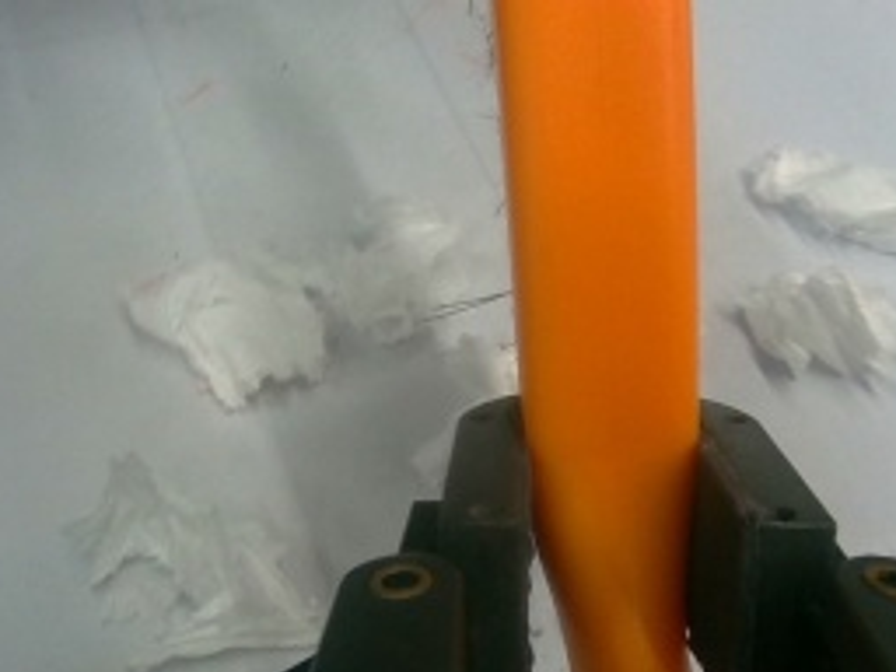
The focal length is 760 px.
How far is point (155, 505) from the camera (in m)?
0.20
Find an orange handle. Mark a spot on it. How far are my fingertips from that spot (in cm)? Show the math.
Where the fingertips would meet: pixel (593, 478), depth ≈ 11.2 cm
Orange handle: pixel (593, 54), depth ≈ 7.9 cm
Forward = object depth − fingertip depth = 7.9 − 11.2 = -3.3 cm
Right of the fingertips ≈ -0.3 cm
Down from the fingertips ≈ -4.6 cm
Distance = √(forward² + right² + down²) = √((-3.3)² + (-0.3)² + (-4.6)²) = 5.7 cm
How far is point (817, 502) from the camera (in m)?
0.08
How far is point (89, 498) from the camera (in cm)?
19.8
